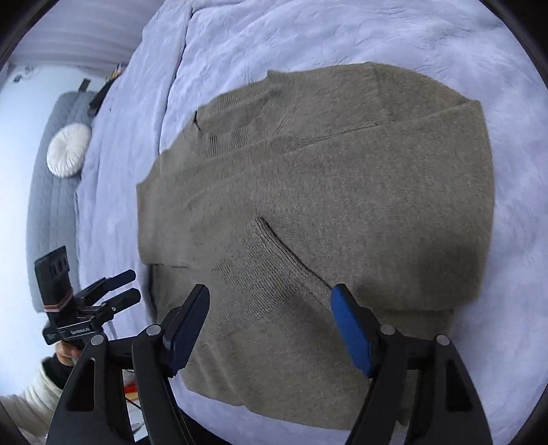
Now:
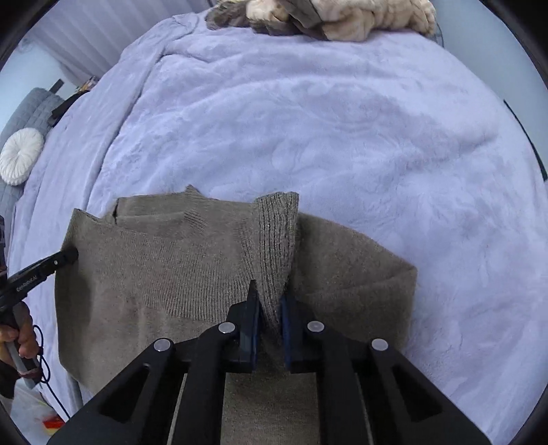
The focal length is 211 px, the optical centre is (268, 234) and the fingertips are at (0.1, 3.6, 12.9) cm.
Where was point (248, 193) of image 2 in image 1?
[324, 63]
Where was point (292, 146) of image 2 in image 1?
[348, 28]
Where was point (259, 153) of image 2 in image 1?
[323, 36]
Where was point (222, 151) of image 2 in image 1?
[291, 43]
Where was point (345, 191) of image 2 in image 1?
[401, 47]
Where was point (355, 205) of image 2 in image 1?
[413, 57]
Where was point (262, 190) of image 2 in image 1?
[335, 59]
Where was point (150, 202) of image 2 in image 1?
[232, 96]
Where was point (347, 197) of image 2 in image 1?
[405, 52]
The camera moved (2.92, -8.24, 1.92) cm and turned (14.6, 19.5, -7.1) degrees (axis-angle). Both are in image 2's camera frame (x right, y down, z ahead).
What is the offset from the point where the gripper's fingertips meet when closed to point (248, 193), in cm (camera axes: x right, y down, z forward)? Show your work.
Match in image 1: (324, 63)
Lens distortion: too large to triangulate
Estimated depth ~ 17.5 cm
Right of the camera = (x - centre x) * depth / focal length = (248 - 268) * 17.5 / 211 = -1.7 cm
Down from the camera = (y - centre y) * depth / focal length = (193 - 234) * 17.5 / 211 = -3.4 cm
Offset = (right, down, depth) - fingertips = (-1.7, -3.4, 17.5) - (0.1, 3.6, 12.9) = (-1.8, -7.0, 4.6) cm
Would the fingertips close on that exact spot? no
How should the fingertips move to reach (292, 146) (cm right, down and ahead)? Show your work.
Match in image 1: (348, 28)
Lens distortion: too large to triangulate
Estimated depth ~ 17.1 cm
Right of the camera ~ 2.1 cm
Down from the camera ~ -7.6 cm
Offset = (right, down, depth) - fingertips = (2.1, -7.6, 17.1) - (0.1, 3.6, 12.9) = (2.0, -11.2, 4.2) cm
Would the fingertips close on that exact spot? no
